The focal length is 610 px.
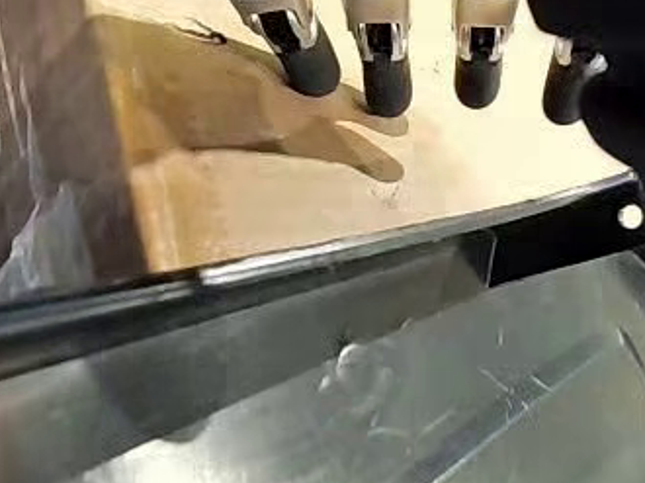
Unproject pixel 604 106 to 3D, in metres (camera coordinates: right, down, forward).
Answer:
(0.031, -0.015, 0.063)

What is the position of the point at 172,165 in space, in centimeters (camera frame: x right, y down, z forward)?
(-3.2, -1.7, 14.4)

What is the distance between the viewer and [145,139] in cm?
14.3

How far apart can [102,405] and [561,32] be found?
0.354 ft

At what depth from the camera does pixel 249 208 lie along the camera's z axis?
0.149 m

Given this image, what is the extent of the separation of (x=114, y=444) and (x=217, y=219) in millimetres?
50

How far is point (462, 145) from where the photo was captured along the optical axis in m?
0.201

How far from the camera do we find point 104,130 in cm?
14.6

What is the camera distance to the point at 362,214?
168mm

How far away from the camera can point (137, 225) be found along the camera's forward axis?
0.138 m

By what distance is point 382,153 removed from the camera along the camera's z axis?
182 mm

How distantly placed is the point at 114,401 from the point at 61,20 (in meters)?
0.091

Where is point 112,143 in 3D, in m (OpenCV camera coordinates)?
(-0.045, -0.021, 0.144)

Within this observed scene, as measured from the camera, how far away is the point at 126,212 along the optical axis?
141 mm

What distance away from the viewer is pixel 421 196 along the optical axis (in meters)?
0.182
